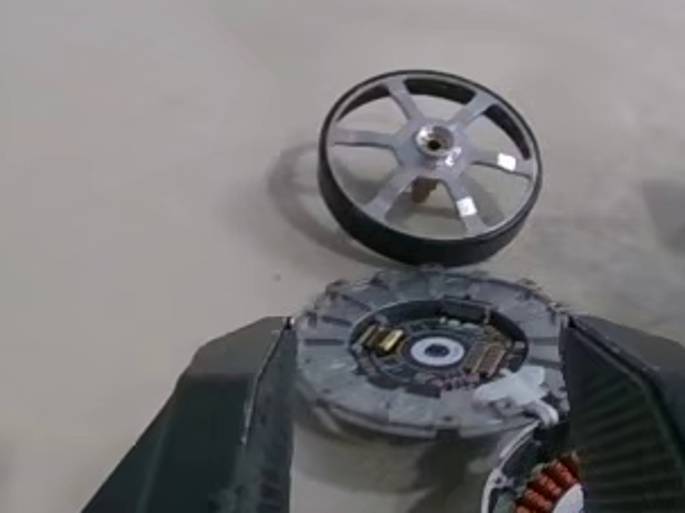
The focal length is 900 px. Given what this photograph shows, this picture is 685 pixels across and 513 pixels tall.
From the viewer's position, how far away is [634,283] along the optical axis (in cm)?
30.6

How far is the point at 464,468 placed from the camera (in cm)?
22.9

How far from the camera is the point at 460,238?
0.285 metres

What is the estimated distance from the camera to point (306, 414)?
238mm

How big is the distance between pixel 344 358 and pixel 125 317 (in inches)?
2.59

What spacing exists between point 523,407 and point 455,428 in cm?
1.9

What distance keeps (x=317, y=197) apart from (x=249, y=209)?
0.083ft

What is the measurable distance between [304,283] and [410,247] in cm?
3.6

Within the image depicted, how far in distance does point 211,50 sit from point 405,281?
17.7 centimetres

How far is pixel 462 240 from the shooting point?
285 millimetres

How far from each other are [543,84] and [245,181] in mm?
168

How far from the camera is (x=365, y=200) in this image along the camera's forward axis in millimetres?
315

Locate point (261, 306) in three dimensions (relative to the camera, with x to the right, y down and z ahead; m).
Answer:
(-0.025, 0.015, 0.270)

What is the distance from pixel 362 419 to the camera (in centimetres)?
23.0

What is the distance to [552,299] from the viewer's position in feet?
0.959

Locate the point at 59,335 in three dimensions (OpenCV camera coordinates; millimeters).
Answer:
(-79, 22, 251)

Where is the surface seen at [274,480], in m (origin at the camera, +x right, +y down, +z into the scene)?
(-0.006, 0.021, 0.082)

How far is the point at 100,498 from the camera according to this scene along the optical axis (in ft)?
0.230
